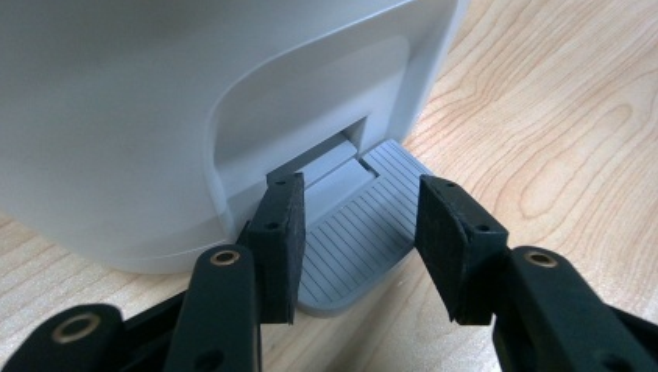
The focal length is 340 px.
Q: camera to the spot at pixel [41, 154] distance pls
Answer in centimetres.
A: 5.5 centimetres
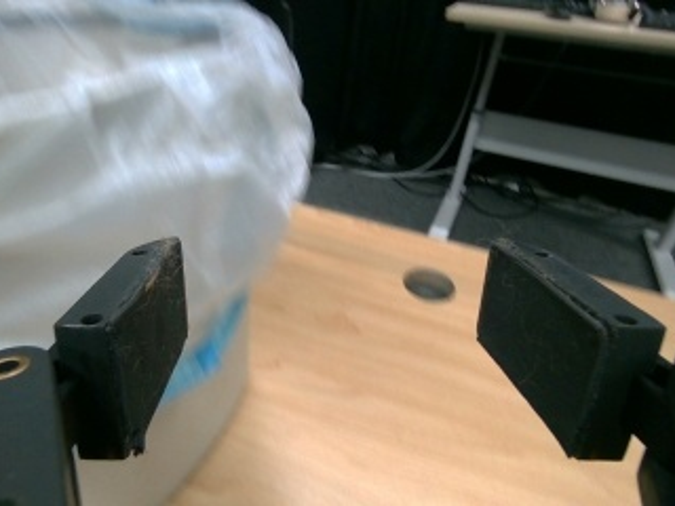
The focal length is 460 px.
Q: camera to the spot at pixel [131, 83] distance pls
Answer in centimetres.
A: 12.8 centimetres
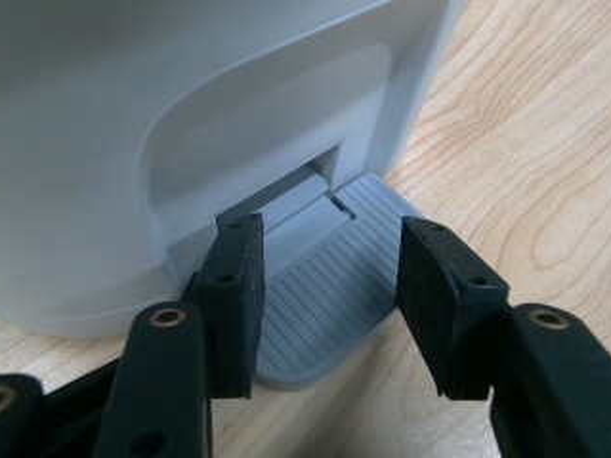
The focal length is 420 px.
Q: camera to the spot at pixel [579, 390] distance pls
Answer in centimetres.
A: 5.2 centimetres
